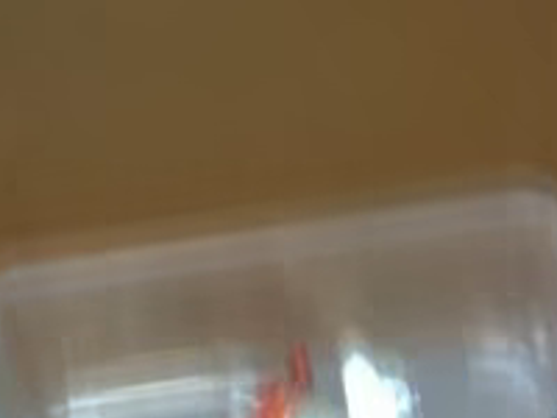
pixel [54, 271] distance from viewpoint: 49.8 centimetres
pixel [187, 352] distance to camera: 54.5 centimetres
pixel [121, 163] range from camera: 68.4 centimetres
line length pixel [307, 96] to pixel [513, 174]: 17.1 centimetres
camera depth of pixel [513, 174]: 72.6 centimetres
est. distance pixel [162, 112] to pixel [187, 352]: 19.8 centimetres
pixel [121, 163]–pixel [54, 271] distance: 19.9 centimetres
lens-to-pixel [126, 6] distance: 61.5 centimetres
